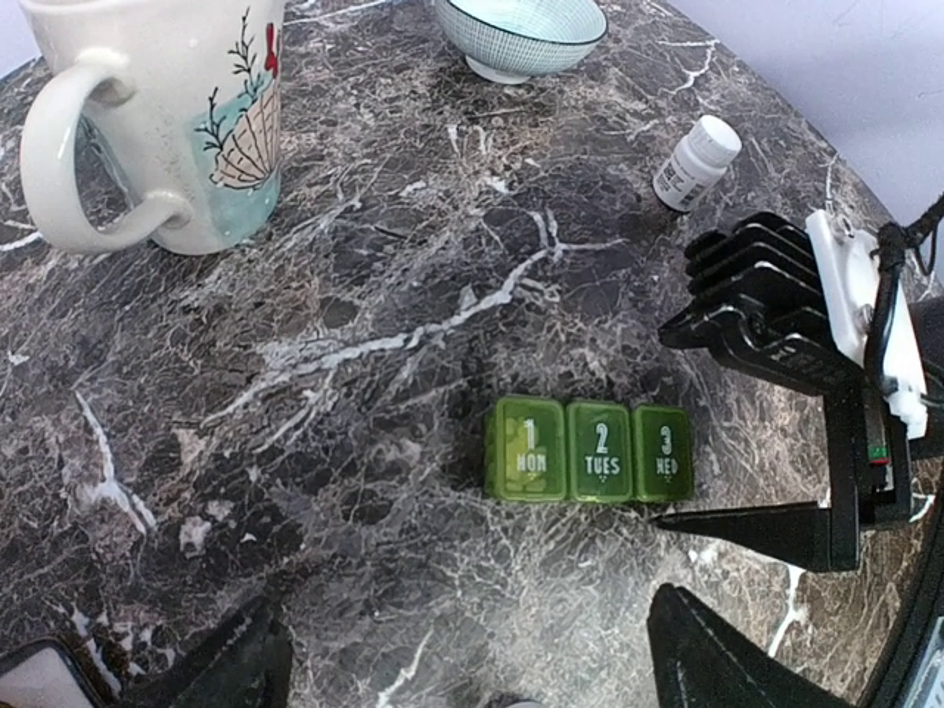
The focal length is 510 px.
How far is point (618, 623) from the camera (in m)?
0.189
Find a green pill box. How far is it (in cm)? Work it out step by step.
Location: (525, 457)
Edge pixels: (525, 397), (525, 500)
Size in pixels = 500 - 397 = 103 px
Physical size ≈ 3.9 cm
Distance = focal length * physical size / size in pixels = 510 * 3.9 / 103 = 19.3 cm
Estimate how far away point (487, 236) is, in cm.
24.9
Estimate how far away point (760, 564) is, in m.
0.211
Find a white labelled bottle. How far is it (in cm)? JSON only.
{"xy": [699, 161], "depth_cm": 25.1}
